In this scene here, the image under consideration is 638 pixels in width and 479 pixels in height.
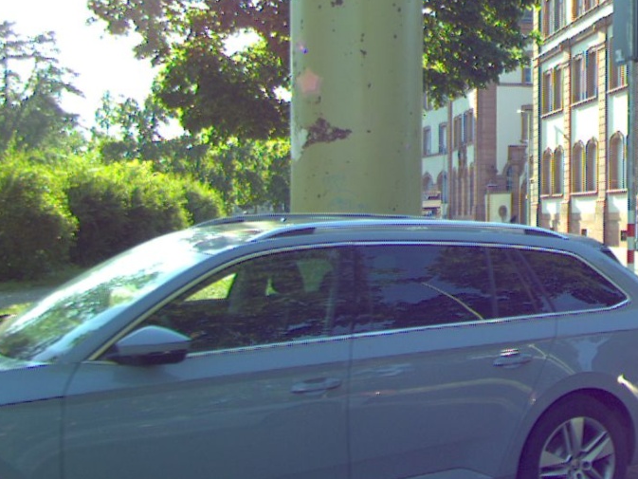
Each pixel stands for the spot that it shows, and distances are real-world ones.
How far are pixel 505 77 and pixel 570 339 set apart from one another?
65.5m

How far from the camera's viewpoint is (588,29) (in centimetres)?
4282

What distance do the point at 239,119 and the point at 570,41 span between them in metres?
31.9

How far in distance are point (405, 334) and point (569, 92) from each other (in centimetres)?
4402

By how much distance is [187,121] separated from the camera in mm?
18839

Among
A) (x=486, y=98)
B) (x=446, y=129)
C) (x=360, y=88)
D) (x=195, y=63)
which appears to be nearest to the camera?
(x=360, y=88)

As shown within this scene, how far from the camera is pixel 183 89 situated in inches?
730

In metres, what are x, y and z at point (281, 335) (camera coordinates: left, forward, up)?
(0.15, 3.95, -0.38)

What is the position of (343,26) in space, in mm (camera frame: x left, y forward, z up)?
(-258, 9153, 2001)

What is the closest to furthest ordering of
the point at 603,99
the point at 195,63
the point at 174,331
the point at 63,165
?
1. the point at 174,331
2. the point at 195,63
3. the point at 63,165
4. the point at 603,99

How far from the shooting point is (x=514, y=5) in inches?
722

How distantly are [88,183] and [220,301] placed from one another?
18881 mm

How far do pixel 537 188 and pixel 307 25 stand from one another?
143 ft

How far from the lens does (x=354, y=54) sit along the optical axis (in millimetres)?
9202

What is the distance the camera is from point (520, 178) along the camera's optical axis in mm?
61814

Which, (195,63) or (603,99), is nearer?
(195,63)

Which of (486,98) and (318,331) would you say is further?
(486,98)

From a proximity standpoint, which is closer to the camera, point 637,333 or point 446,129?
point 637,333

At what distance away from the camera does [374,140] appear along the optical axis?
365 inches

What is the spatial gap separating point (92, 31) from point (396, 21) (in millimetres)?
10805

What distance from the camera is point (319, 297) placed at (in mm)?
4084

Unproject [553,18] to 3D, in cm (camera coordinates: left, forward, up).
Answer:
(-1254, 4847, 1140)

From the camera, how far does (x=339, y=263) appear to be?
161 inches
